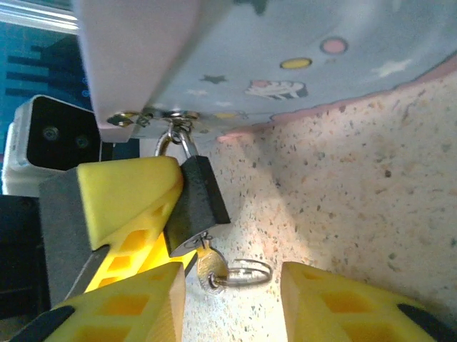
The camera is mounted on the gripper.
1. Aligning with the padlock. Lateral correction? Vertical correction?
12 millimeters left, 18 millimeters up
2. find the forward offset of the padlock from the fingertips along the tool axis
13 millimeters
